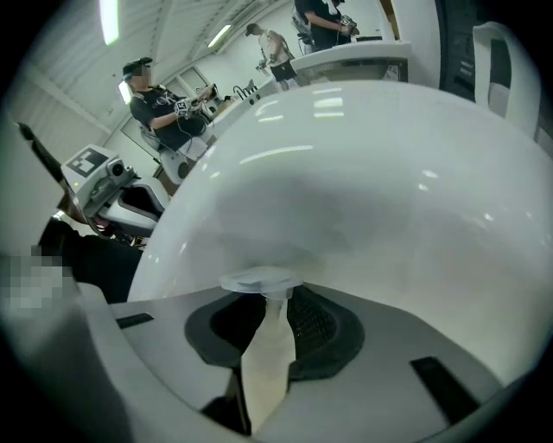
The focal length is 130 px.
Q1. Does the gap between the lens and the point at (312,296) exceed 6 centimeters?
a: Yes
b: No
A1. a

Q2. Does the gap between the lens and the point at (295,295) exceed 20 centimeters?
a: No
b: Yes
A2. a

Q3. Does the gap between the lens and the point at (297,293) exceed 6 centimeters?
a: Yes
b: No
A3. a

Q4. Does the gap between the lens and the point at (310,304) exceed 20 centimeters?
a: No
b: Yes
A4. a

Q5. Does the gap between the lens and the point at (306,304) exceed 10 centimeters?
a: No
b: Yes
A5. a

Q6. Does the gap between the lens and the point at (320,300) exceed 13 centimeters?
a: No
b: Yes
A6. a

